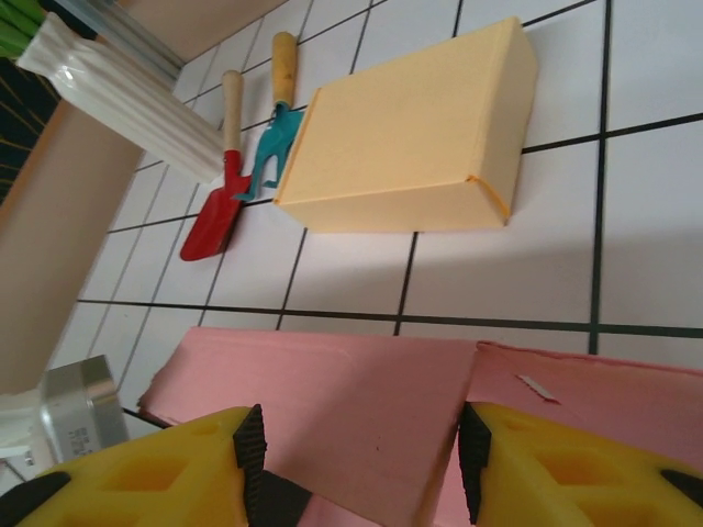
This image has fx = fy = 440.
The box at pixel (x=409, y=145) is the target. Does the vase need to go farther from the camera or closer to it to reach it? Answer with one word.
Closer.
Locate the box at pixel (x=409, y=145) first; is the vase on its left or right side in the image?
Left.
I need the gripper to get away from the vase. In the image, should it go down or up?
Down.
